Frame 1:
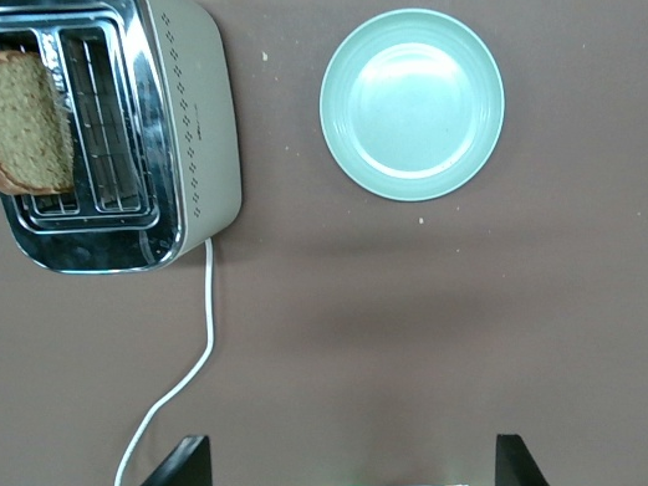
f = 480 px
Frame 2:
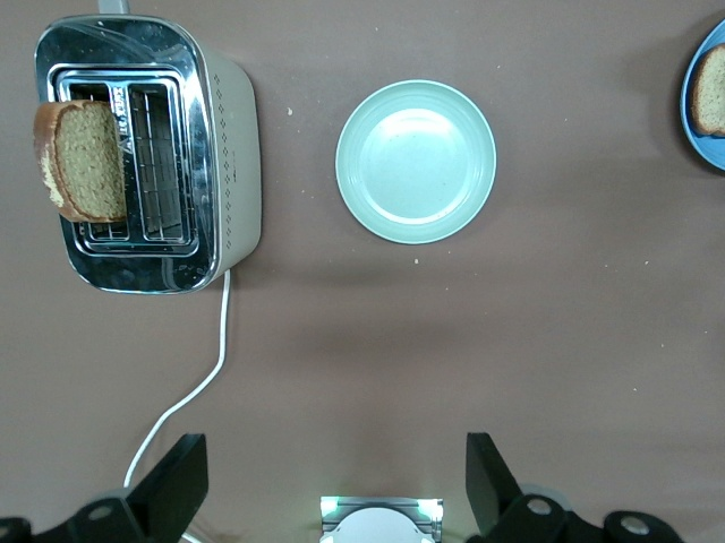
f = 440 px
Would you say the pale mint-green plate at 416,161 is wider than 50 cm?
No.
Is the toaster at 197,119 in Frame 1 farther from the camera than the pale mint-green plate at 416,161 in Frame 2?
No.
